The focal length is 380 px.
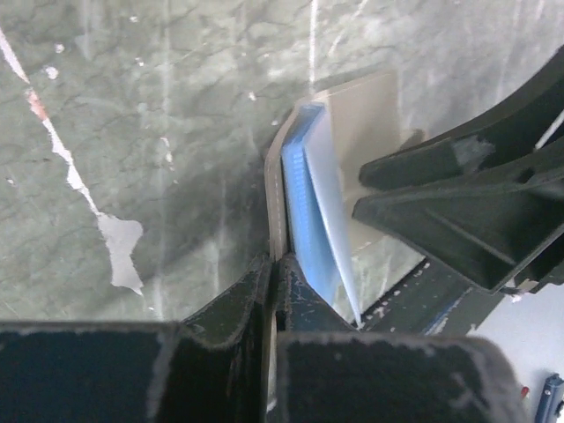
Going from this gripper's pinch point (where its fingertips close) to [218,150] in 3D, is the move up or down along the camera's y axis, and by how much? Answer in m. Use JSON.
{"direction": "up", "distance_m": 0.047}

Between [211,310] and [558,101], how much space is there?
0.625 feet

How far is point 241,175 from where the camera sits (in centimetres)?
18.6

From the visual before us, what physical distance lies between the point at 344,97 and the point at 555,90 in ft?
0.338

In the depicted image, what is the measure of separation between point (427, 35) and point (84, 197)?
0.232 m

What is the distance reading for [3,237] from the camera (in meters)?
0.134

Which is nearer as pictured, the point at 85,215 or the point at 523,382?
the point at 85,215

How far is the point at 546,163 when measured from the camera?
0.147 meters

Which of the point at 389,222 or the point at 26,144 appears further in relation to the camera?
the point at 389,222

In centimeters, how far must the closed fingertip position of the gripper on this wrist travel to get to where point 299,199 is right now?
2.4

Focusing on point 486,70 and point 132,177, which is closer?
point 132,177

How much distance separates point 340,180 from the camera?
8.74 inches

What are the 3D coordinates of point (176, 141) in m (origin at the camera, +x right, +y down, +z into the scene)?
(-0.045, -0.030, 0.164)

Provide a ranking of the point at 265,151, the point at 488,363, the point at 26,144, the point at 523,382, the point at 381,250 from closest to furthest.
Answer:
the point at 488,363
the point at 26,144
the point at 265,151
the point at 381,250
the point at 523,382

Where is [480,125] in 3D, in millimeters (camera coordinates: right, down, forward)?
(104, -45, 195)

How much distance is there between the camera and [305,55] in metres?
0.195

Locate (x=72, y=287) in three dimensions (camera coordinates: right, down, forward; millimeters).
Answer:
(-82, 30, 150)

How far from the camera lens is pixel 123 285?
0.162 metres

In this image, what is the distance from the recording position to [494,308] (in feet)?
1.314

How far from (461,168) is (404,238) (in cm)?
5.4

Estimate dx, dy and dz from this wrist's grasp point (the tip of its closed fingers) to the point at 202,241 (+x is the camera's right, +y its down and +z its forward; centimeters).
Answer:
(-3.6, -0.4, 3.1)

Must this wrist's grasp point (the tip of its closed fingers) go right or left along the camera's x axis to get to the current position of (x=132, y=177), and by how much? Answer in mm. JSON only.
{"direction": "left", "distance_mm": 59}

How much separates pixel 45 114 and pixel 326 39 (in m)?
0.138

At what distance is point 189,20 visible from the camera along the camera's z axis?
0.158 meters

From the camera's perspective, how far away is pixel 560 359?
0.633 m

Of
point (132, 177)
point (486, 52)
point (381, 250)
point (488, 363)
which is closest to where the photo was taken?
point (488, 363)

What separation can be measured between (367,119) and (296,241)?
0.373 feet
